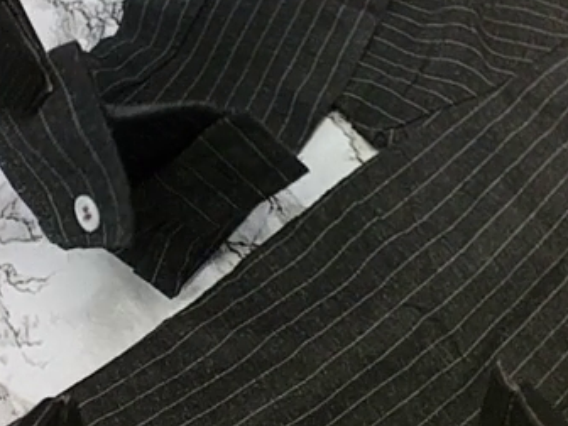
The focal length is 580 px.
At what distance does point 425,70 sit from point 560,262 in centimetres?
12.3

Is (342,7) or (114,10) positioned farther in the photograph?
(114,10)

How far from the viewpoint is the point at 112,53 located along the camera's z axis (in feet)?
1.059

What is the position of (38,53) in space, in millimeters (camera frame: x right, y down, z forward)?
(-68, -43, 146)

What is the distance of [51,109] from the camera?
15.4 centimetres

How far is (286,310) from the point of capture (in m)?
0.240

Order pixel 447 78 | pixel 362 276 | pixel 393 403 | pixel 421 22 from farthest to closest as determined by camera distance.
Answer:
pixel 421 22
pixel 447 78
pixel 362 276
pixel 393 403

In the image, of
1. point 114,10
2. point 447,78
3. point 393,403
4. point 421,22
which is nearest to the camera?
point 393,403

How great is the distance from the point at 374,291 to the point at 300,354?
4.0 centimetres

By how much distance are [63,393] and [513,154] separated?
234 millimetres

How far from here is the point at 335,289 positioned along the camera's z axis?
242 millimetres

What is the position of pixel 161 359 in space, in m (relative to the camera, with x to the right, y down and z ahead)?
(-0.051, 0.063, 0.240)

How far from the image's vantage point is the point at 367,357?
22.7 cm

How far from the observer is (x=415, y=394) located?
0.732 feet

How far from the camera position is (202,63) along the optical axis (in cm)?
31.1

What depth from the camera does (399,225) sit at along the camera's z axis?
9.87 inches

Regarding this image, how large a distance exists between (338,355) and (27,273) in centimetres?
15.4

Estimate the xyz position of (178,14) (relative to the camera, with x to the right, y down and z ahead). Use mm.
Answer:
(-62, -116, 324)

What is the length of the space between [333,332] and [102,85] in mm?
186

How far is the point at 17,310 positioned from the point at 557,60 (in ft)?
1.011

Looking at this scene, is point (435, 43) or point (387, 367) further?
point (435, 43)

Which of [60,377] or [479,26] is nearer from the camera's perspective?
[60,377]

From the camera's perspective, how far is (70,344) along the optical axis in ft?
0.819
